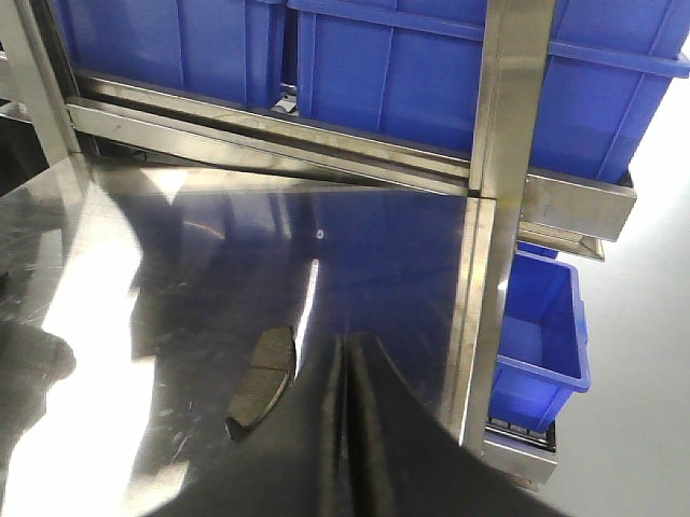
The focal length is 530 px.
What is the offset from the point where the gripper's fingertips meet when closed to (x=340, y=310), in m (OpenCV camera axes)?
(-0.004, 0.035, 0.370)

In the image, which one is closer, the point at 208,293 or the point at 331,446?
the point at 331,446

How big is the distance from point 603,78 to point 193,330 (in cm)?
53.1

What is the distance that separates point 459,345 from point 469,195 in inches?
10.06

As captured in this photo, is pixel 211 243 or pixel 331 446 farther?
pixel 211 243

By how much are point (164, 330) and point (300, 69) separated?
41.6cm

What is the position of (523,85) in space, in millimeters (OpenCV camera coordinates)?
(186, -162, 556)

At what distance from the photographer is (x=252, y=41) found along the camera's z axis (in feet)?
2.379

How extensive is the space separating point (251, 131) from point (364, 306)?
14.39 inches

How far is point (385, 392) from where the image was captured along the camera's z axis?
0.089 metres

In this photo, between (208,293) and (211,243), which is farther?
(211,243)

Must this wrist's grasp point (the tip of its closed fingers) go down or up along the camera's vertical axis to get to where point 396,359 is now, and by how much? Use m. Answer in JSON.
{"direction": "down", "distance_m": 0.068}

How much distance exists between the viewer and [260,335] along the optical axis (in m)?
0.466

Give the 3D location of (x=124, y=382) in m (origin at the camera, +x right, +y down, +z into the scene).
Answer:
(-0.174, 0.113, 0.425)

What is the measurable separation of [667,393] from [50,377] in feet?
4.793

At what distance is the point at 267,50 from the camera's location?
0.728m

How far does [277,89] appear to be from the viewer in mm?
784

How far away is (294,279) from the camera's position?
530 millimetres

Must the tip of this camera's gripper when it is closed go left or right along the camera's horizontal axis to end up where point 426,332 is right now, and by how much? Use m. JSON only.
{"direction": "right", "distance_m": 0.071}

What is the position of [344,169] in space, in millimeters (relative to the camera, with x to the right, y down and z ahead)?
(0, -95, 703)

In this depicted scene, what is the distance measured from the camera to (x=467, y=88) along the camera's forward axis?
2.198ft

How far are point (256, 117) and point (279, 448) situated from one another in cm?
69.5

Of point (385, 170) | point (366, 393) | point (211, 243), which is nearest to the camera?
point (366, 393)

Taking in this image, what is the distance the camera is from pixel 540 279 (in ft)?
4.084

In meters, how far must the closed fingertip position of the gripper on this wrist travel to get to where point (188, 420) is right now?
0.314

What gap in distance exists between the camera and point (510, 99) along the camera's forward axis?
22.42 inches

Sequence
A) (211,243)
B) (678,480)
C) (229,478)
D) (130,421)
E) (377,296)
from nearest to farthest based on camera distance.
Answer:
(229,478) < (130,421) < (377,296) < (211,243) < (678,480)
